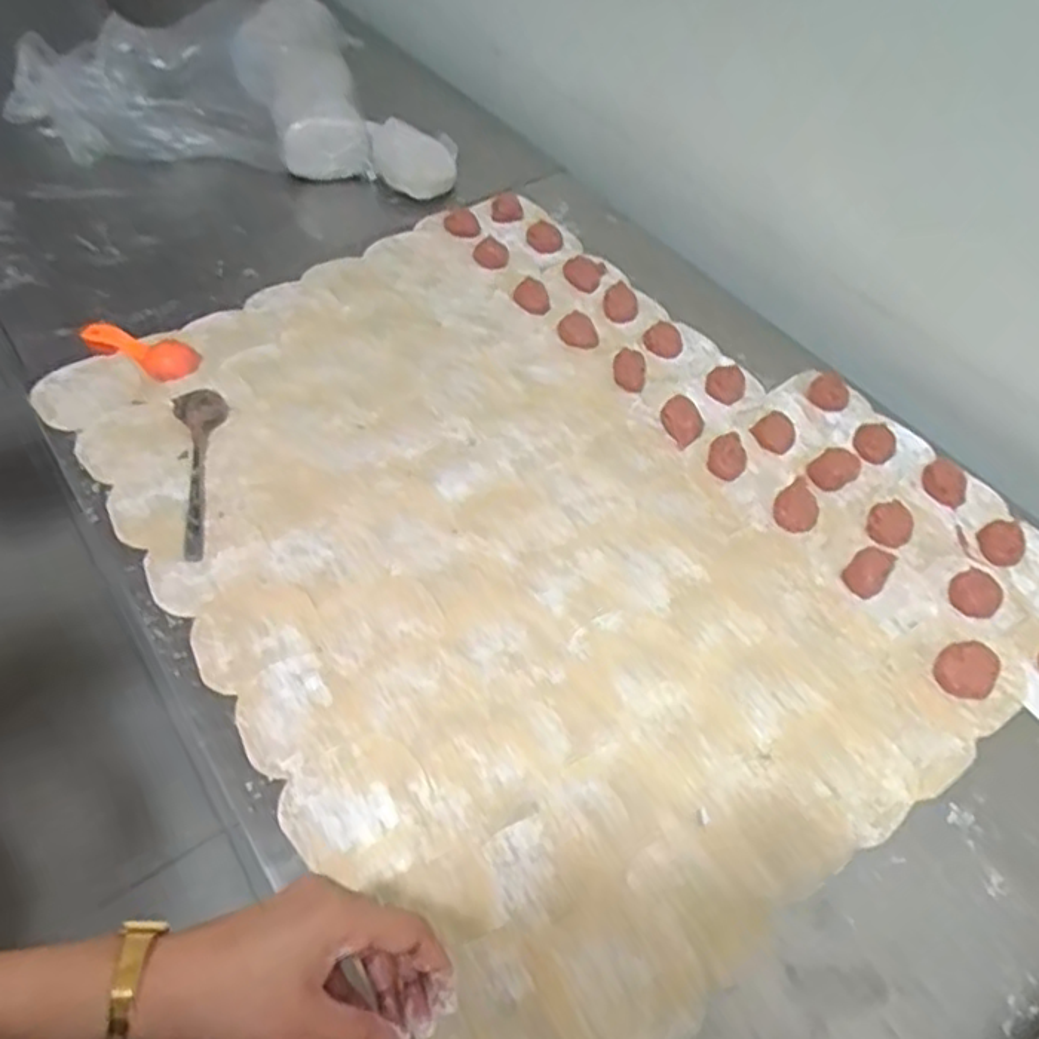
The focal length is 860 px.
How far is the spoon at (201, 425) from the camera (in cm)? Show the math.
Edge pixels: (189, 391), (201, 559)
True size across the view ~ 13.3 cm
Apparent size = sqrt((201 - 189)**2 + (559 - 391)**2) = 168 px
Depth = focal length * true size / apparent size = 860 * 13.3 / 168 = 68.1 cm
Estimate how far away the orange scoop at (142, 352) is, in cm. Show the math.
Edge pixels: (80, 337), (198, 367)
True size across the view ~ 10.9 cm
Apparent size = sqrt((198 - 80)**2 + (367 - 337)**2) = 122 px
Depth = focal length * true size / apparent size = 860 * 10.9 / 122 = 76.8 cm
